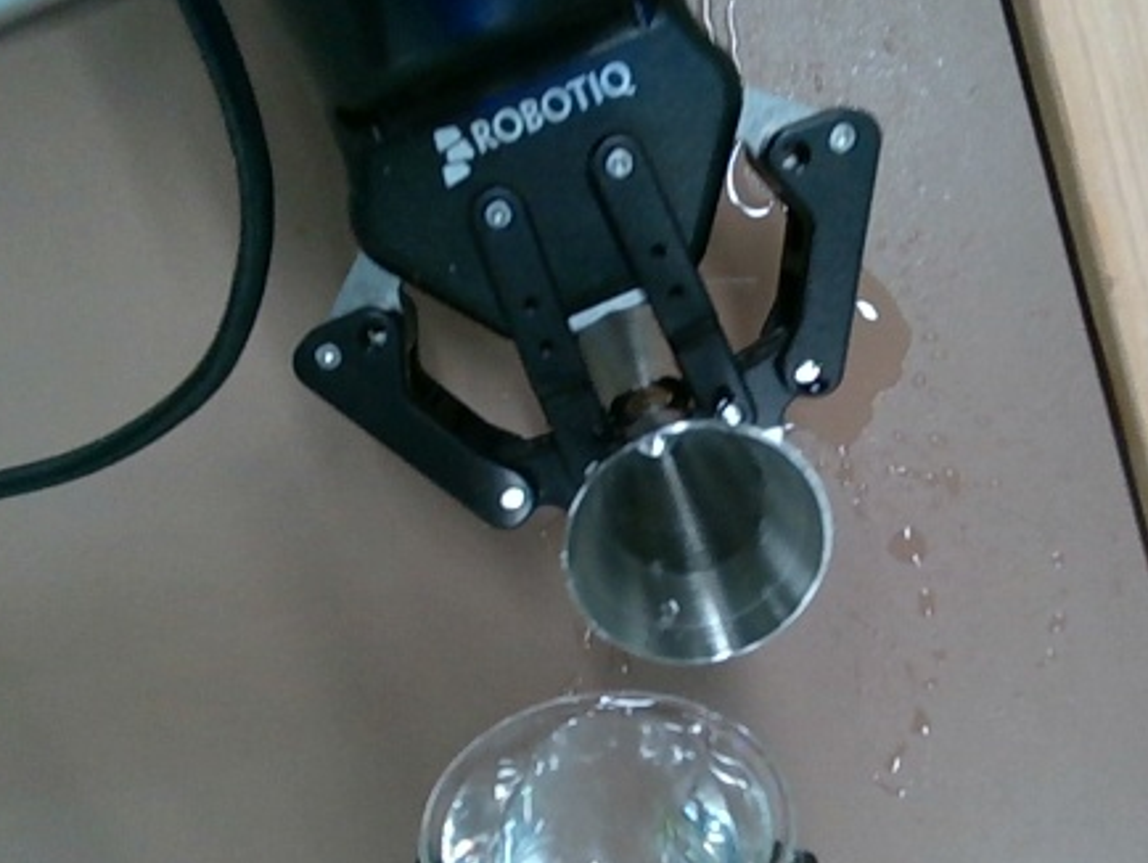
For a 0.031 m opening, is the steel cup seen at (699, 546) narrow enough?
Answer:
no
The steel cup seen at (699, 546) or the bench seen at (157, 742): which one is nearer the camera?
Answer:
steel cup
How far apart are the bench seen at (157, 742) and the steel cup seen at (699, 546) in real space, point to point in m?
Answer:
0.23
